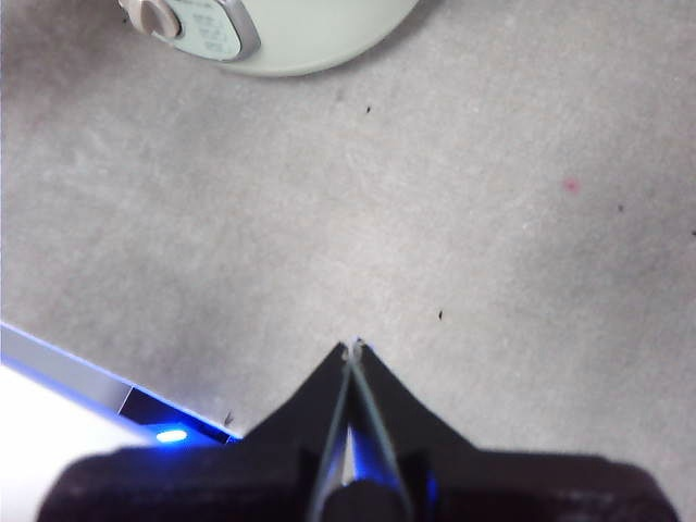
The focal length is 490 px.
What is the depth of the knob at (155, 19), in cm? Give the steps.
Real size ≈ 2.9 cm
Opposite edges: (129, 19), (177, 19)
Size in pixels = 177 − 129 = 48 px
Distance from the camera = focal length × real size ÷ size in pixels = 490 × 2.9 ÷ 48 = 29.6 cm
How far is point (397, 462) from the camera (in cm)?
7.4
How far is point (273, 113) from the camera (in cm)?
38.3
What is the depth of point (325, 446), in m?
0.081
